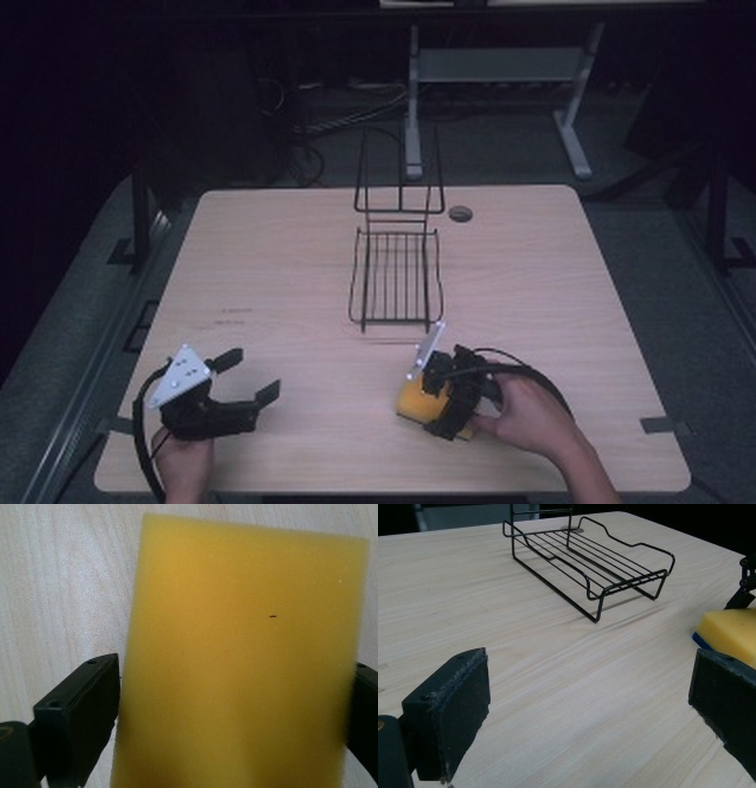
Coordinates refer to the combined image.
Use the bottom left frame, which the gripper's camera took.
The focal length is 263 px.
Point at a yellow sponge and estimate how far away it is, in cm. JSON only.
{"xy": [241, 666], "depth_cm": 6.6}
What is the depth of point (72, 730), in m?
0.061
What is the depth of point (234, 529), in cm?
7.9
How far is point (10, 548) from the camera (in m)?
0.114
